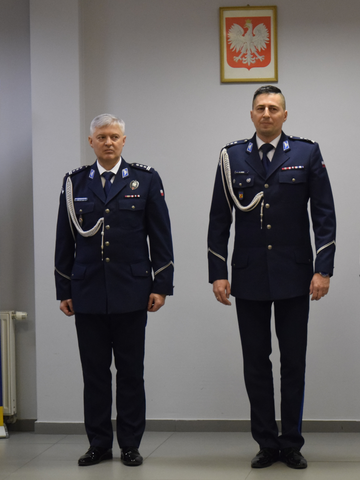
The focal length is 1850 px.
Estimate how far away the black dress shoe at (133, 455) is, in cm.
968.6
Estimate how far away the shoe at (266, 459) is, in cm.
956.3
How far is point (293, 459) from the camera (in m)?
9.479
